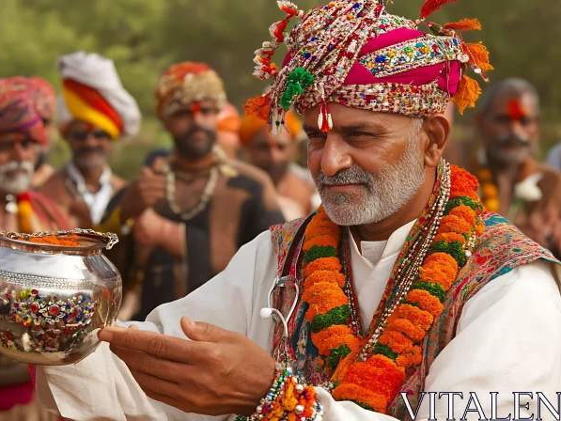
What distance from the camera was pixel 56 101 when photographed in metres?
8.97

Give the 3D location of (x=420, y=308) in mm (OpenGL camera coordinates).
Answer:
(430, -302, -2893)

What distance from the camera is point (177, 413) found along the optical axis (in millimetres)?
3135

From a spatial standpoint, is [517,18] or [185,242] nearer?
[185,242]

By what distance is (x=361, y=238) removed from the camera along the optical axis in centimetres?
331

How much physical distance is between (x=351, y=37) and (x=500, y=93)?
5137mm

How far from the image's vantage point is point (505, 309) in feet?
8.80

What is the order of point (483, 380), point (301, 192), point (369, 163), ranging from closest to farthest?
point (483, 380) → point (369, 163) → point (301, 192)

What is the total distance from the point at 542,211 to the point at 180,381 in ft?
16.8

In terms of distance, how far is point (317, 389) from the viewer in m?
2.64

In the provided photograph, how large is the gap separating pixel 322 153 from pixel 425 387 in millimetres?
810

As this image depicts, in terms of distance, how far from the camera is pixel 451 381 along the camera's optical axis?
8.51 ft

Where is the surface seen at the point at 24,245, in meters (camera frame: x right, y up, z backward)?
(-0.69, -0.10, -2.54)

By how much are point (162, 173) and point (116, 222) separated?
0.59 m

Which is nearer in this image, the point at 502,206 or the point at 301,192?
the point at 502,206

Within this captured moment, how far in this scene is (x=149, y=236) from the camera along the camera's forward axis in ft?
20.5

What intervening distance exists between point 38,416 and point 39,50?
263 inches

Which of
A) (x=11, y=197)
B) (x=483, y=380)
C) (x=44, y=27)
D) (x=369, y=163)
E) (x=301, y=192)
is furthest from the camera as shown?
(x=44, y=27)

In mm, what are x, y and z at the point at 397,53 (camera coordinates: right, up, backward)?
(370, 500, -2992)

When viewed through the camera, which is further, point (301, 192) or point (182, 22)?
point (182, 22)

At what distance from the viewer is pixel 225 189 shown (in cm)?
660

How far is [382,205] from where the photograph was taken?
3.08 m

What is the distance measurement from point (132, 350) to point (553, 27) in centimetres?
1085
